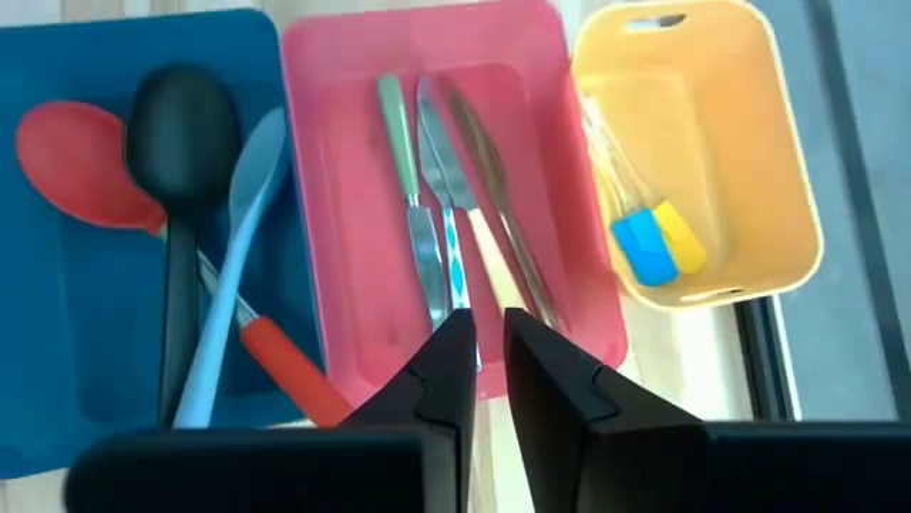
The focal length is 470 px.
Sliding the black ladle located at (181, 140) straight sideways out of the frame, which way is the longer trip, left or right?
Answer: right
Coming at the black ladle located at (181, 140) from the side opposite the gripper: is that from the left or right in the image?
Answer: left
